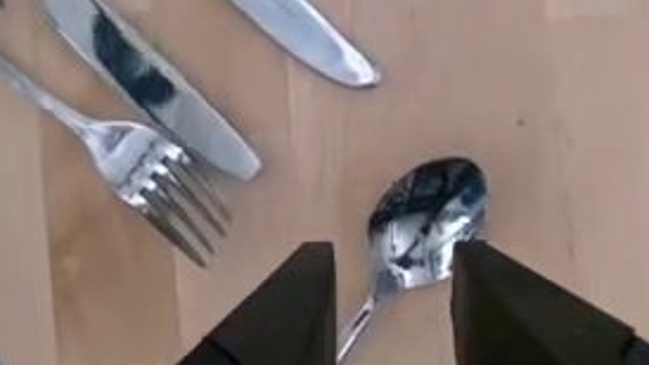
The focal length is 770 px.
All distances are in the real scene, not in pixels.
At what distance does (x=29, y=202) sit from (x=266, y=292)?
0.23m

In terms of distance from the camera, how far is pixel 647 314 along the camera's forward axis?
10.76 inches

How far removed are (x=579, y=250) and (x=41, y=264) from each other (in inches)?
7.74

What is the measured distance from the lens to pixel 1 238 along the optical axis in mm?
291

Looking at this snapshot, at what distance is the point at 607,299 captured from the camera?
27.5 centimetres

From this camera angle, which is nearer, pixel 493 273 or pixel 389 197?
pixel 493 273

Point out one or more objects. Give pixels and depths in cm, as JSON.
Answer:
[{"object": "spoon", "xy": [420, 219], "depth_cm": 26.4}]

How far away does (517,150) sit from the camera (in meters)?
0.28

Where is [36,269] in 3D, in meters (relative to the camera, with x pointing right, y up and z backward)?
(-0.108, -0.032, -0.290)

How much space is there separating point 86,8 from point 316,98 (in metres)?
0.09

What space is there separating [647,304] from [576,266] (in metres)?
0.03

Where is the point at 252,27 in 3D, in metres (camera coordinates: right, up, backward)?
(-0.026, 0.057, -0.282)

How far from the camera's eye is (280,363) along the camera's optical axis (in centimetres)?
7.1

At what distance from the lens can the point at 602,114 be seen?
274 mm

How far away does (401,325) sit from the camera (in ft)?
0.92

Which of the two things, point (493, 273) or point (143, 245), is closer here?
point (493, 273)

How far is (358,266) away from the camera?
28.1 cm
